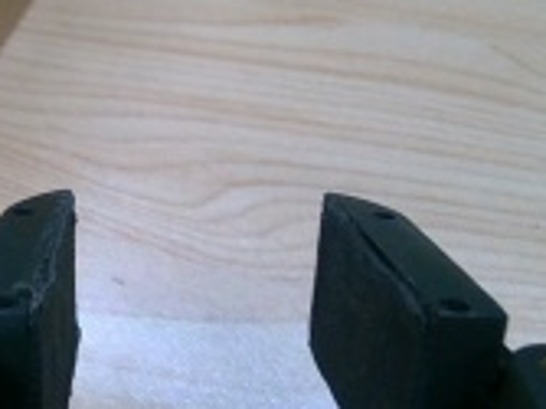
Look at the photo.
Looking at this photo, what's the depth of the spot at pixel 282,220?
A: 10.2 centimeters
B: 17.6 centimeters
B
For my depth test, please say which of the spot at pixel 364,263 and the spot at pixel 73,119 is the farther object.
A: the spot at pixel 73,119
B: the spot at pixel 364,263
A
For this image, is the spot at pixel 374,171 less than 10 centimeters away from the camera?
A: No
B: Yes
A
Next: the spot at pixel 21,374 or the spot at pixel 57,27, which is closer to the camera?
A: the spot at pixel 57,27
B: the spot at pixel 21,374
B
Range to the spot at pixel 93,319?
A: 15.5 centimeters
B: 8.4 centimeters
A
